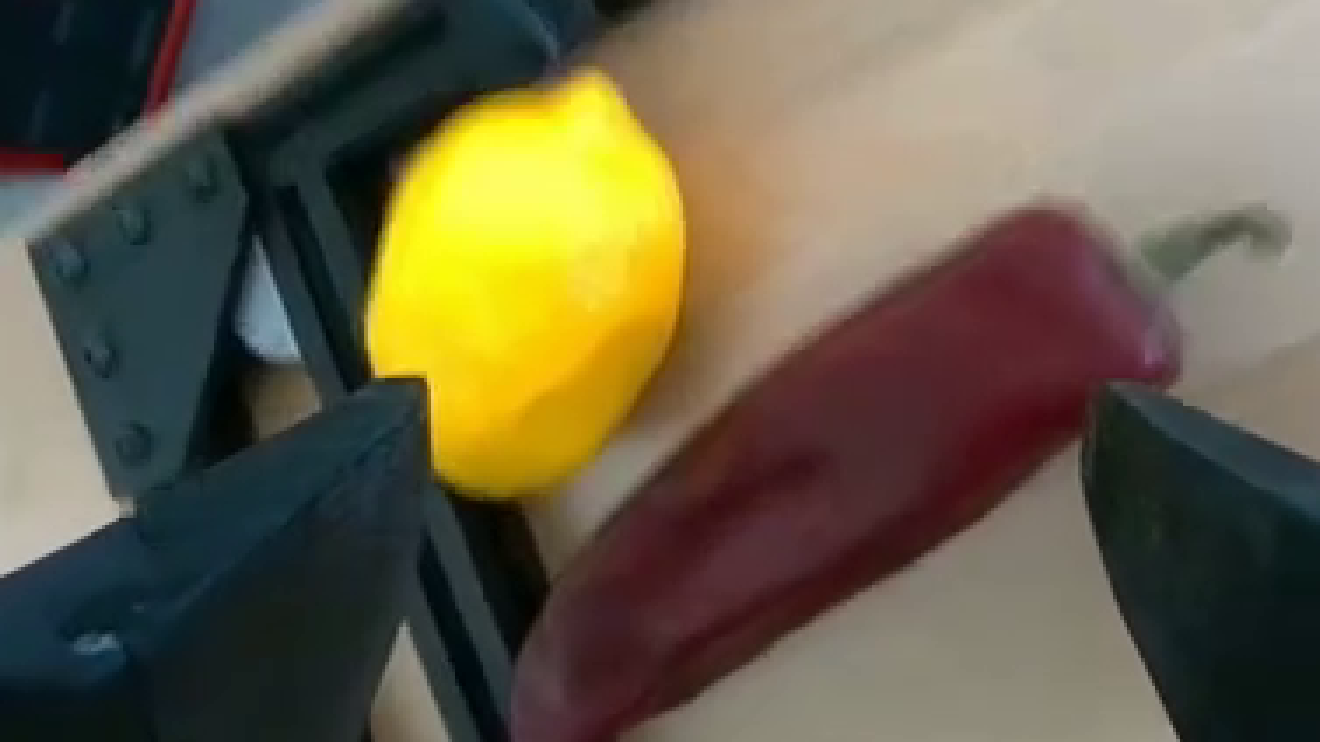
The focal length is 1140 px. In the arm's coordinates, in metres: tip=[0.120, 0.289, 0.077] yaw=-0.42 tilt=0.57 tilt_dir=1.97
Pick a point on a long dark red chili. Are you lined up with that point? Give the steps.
Long dark red chili: pixel (845, 470)
Spot straight below the gripper: (892, 382)
Offset right in the picture ~ -0.007 m
Offset up in the picture ~ -0.012 m
Picture right, in the arm's axes = (cos(yaw), sin(yaw)) = (cos(-0.42), sin(-0.42)) = (0.913, -0.408)
Picture up, in the arm's axes = (-sin(yaw), cos(yaw)) = (0.408, 0.913)
Move = offset right * picture right + offset up * picture up = -0.007 * (0.913, -0.408) + (-0.012) * (0.408, 0.913) = (-0.011, -0.008) m
New position = tip + move = (0.120, 0.289) + (-0.011, -0.008) = (0.109, 0.281) m
Length of the move = sqrt((-0.011)**2 + (-0.008)**2) = 0.014 m
Lined up (within 0.02 m)? 0.014 < 0.02, so yes
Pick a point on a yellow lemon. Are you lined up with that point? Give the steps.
Yellow lemon: pixel (530, 285)
Spot straight below the gripper: (892, 382)
Offset right in the picture ~ -0.050 m
Offset up in the picture ~ 0.014 m
Picture right, in the arm's axes = (cos(yaw), sin(yaw)) = (cos(-0.42), sin(-0.42)) = (0.913, -0.408)
Picture up, in the arm's axes = (-sin(yaw), cos(yaw)) = (0.408, 0.913)
Move = offset right * picture right + offset up * picture up = -0.050 * (0.913, -0.408) + 0.014 * (0.408, 0.913) = (-0.040, 0.033) m
New position = tip + move = (0.120, 0.289) + (-0.040, 0.033) = (0.080, 0.322) m
Length of the move = sqrt((-0.040)**2 + 0.033**2) = 0.052 m
Lined up (within 0.02 m)? 0.052 >= 0.02, so no
